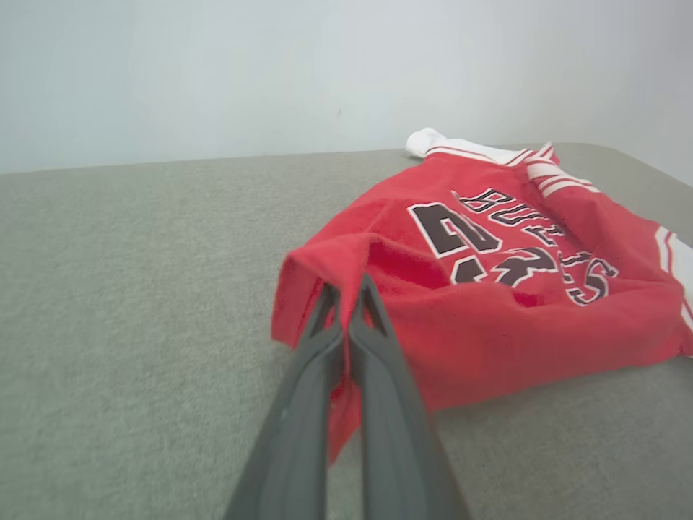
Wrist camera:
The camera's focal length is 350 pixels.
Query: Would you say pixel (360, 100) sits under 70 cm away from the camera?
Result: Yes.
